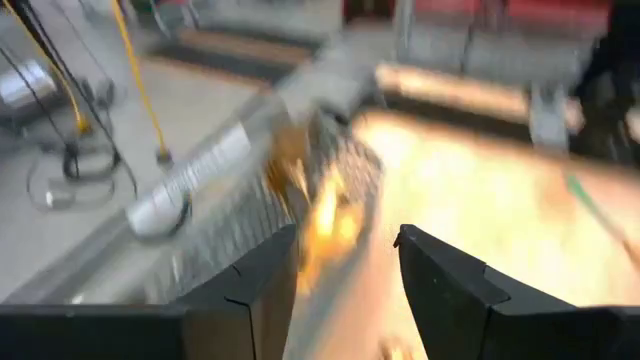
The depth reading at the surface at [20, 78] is 7.2 ft.
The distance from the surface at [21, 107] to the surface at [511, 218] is 9.1 ft.
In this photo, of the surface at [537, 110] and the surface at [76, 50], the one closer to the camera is the surface at [537, 110].
